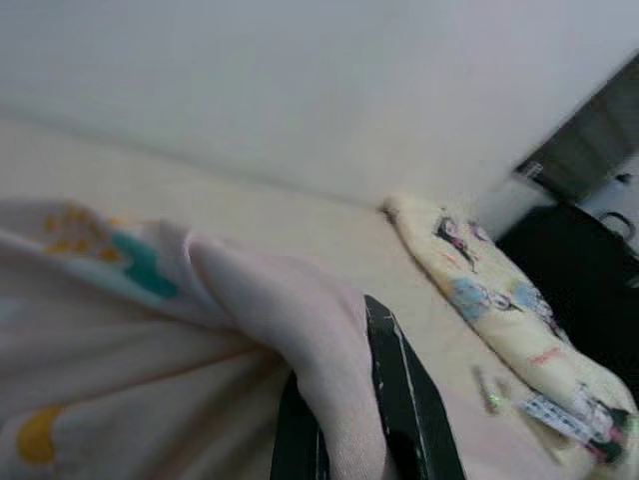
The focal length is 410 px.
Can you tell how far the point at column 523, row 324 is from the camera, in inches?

Estimated at 46.6 in.

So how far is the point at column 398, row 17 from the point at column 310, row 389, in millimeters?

That's roughly 931 mm.

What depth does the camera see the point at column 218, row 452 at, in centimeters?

8.8 cm.

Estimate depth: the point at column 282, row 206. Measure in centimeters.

That's 97.4 cm.

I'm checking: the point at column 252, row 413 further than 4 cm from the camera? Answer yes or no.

Yes.

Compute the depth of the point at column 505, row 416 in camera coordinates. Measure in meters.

0.985 m or so.

